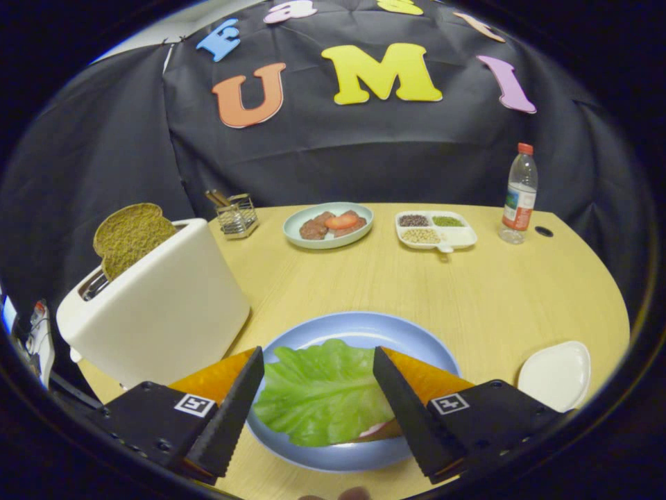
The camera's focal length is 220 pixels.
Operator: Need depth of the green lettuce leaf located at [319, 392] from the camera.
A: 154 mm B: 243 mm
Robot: A
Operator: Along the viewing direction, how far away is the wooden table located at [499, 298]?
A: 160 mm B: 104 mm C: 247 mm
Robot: C
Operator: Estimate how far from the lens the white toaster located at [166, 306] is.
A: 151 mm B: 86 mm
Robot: A
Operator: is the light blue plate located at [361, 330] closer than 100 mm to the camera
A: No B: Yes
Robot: A
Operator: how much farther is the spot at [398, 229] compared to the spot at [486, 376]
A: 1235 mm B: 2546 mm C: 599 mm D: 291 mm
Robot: D
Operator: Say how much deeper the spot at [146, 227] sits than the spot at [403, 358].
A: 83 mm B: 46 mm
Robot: B
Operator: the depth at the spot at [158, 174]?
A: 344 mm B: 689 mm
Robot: B
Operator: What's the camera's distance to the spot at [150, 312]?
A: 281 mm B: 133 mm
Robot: B
